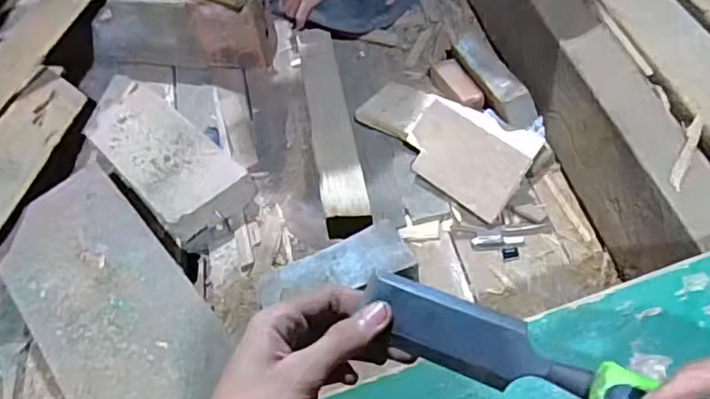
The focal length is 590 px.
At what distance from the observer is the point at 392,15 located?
901mm

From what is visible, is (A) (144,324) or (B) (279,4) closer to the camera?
(A) (144,324)

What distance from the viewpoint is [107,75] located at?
3.091ft

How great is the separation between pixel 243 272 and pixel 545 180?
1.209 feet

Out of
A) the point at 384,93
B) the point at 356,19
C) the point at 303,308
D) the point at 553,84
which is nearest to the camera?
the point at 303,308

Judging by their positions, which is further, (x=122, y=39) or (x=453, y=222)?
(x=122, y=39)

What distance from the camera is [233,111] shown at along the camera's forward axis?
83.6cm

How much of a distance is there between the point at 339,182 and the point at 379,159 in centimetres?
6.7

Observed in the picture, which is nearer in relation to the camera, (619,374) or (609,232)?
(619,374)

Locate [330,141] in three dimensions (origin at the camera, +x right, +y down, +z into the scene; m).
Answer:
(-0.031, -0.072, 0.733)

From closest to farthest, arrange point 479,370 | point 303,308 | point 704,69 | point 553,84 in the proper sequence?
point 479,370, point 303,308, point 704,69, point 553,84

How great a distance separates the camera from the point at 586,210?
25.54 inches

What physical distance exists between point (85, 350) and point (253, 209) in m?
0.258

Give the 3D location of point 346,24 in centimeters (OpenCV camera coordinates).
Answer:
(-1.2, -25.9, 86.6)

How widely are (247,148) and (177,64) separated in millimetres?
236

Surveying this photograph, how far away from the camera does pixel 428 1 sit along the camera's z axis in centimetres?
94.2

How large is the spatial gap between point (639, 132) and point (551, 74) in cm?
16.1

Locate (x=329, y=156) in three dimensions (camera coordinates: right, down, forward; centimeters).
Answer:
(-3.2, -5.2, 72.1)

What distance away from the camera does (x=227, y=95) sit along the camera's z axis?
2.815 ft

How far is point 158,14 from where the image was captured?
837 mm

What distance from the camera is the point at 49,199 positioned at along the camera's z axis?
0.666 meters

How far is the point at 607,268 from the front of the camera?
2.003ft

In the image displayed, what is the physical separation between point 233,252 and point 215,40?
347 millimetres
